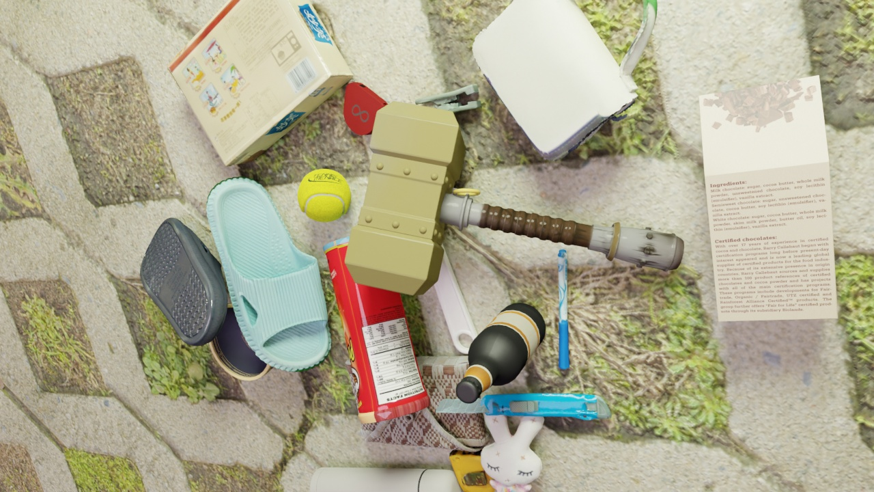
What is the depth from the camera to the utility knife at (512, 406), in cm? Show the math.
Edges: (436, 407), (608, 407)
True size across the view ≈ 20.4 cm
Size in the image = 608 - 436 = 172 px
Focal length ≈ 630 px
Depth = focal length × true size / size in the image = 630 × 20.4 / 172 = 74.7 cm
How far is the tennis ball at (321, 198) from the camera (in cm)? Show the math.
Edges: (297, 195), (351, 195)
True size across the view ≈ 6.7 cm
Size in the image = 351 - 297 = 54 px
Depth = focal length × true size / size in the image = 630 × 6.7 / 54 = 78.2 cm
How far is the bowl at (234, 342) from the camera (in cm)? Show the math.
Edges: (228, 304), (270, 369)
True size across the view ≈ 11.0 cm
Size in the image = √((270 - 228)² + (369 - 304)²) = 77 px
Depth = focal length × true size / size in the image = 630 × 11.0 / 77 = 90.0 cm
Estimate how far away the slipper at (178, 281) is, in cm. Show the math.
Edges: (151, 238), (219, 331)
True size across the view ≈ 16.0 cm
Size in the image = √((219 - 151)² + (331 - 238)²) = 115 px
Depth = focal length × true size / size in the image = 630 × 16.0 / 115 = 87.7 cm
